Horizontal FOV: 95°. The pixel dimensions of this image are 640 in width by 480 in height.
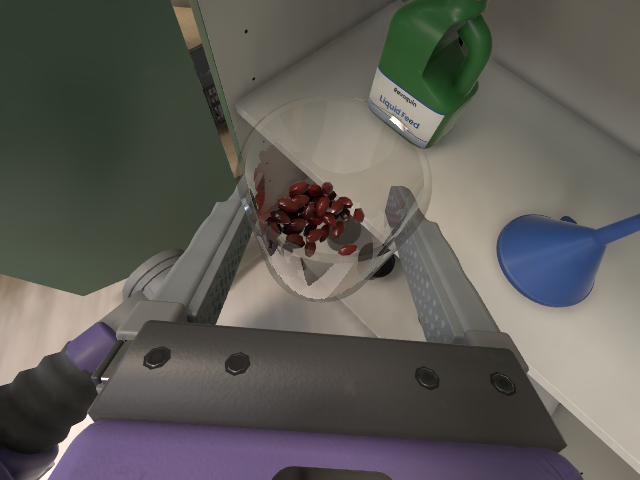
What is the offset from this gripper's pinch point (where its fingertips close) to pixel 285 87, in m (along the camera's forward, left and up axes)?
(0.260, 0.054, 0.195)

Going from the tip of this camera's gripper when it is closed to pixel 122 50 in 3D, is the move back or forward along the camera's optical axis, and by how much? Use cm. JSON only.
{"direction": "forward", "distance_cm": 11.7}

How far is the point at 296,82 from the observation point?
431mm

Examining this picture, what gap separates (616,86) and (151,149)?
633 mm

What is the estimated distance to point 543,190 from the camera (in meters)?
0.392

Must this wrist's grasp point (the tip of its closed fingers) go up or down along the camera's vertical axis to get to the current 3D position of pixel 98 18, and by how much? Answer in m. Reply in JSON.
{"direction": "up", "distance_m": 0.165}

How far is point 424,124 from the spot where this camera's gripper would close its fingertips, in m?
0.259

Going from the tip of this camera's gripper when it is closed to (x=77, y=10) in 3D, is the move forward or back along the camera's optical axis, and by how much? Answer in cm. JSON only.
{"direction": "forward", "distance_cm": 7.7}

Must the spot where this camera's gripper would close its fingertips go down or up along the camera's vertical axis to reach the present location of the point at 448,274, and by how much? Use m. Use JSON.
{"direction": "down", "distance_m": 0.038}

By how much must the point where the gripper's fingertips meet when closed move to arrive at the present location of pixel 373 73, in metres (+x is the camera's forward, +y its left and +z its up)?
(0.283, -0.078, 0.228)

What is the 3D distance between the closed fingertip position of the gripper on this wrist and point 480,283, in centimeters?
26.1

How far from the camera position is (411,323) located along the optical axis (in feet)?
2.176

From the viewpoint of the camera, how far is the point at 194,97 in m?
0.361

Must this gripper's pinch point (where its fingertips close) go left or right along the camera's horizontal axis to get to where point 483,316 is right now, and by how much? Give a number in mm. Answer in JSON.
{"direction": "right", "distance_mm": 44}

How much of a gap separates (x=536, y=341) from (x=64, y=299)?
0.954 metres

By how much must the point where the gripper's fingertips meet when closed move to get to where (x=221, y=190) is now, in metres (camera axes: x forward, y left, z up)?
(0.384, 0.188, 0.066)

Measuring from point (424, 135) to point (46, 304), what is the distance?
916 millimetres

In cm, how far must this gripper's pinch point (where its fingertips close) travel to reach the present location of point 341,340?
11.4

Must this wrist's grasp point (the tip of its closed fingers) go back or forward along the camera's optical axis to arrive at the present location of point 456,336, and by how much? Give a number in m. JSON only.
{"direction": "back", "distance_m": 0.086}

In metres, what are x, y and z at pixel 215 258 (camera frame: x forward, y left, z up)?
(0.097, 0.035, -0.006)
